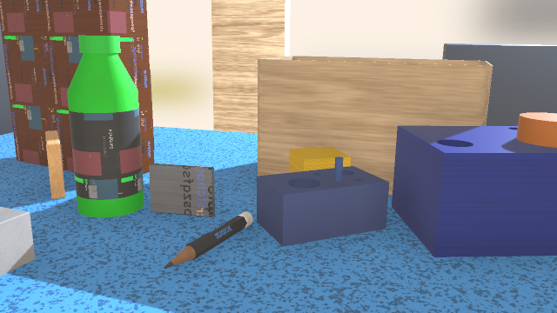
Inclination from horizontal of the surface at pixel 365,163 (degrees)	90°
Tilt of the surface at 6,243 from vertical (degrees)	0°
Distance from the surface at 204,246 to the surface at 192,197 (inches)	3.0 inches
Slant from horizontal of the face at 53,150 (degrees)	90°
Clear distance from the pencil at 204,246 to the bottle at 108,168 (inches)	3.5 inches
